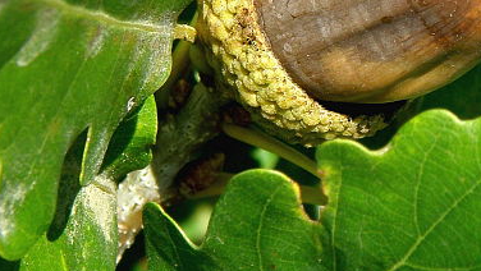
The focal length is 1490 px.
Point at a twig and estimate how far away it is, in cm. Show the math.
Pixel: (166, 161)
Edge pixels: (117, 258), (214, 90)
Size in the image = √((214 − 117)² + (258 − 90)²) = 194 px
Real size ≈ 1.7 cm
Depth = focal length × real size ÷ size in the image = 1490 × 1.7 ÷ 194 = 13.1 cm
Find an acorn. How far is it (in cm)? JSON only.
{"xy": [358, 0], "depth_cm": 11.5}
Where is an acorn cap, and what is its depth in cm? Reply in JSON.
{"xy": [248, 38], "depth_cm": 12.1}
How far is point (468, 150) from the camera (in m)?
0.108
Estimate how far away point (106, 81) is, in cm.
11.0
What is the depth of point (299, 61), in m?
0.120
